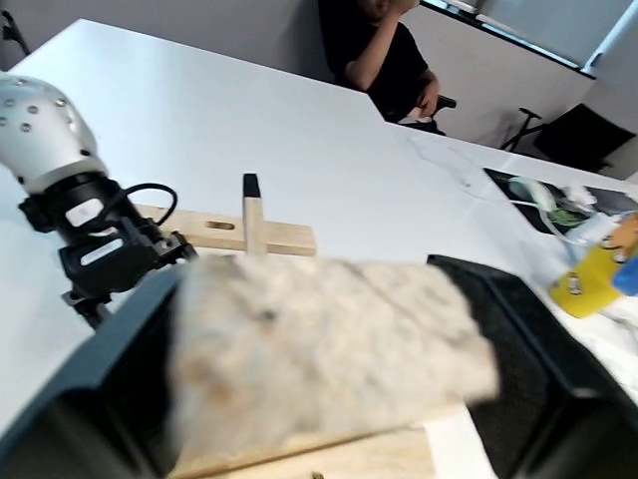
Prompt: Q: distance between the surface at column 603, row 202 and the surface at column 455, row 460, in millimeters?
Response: approx 971mm

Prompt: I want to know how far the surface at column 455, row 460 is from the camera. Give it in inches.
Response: That's 9.9in.

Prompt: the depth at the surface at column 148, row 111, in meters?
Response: Somewhere near 0.468m.

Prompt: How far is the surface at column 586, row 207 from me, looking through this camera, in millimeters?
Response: Looks like 777mm.

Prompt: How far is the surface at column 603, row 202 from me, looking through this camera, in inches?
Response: Its depth is about 33.7in.

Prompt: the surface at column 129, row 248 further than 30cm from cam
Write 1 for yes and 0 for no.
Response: 0

